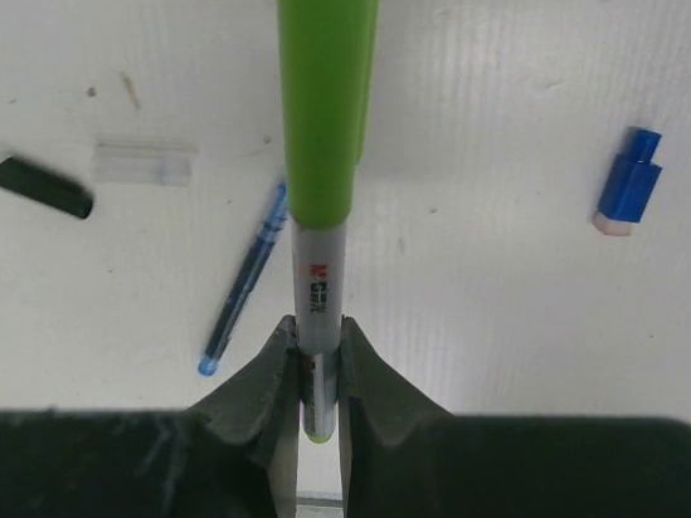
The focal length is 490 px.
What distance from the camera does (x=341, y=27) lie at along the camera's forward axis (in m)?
0.056

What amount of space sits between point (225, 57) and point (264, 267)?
9.0cm

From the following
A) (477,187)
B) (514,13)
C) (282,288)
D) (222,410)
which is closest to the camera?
(222,410)

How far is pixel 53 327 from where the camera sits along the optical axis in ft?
0.807

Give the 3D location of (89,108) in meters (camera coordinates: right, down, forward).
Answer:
(-0.104, -0.061, 0.195)

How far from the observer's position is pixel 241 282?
22.2 centimetres

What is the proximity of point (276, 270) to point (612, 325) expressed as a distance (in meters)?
0.157

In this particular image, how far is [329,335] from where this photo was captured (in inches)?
4.32

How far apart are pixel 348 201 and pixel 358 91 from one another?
0.020 m

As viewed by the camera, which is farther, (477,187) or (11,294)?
(11,294)

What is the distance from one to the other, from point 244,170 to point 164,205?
41 millimetres

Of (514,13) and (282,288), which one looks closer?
(514,13)

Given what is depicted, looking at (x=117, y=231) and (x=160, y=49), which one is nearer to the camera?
(x=160, y=49)

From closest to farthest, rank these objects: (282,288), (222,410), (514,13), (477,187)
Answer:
(222,410)
(514,13)
(477,187)
(282,288)

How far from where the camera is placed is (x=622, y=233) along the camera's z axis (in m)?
0.201

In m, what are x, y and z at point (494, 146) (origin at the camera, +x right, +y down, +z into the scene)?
(0.058, -0.044, 0.194)

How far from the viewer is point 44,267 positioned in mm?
230

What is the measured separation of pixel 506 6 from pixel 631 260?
0.387 ft

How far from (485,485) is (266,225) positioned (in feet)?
0.604

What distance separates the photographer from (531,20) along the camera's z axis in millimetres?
174

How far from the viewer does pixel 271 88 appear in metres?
0.188

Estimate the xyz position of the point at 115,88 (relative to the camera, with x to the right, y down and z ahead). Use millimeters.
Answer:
(-91, -68, 191)

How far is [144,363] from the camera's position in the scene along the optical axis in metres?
0.254
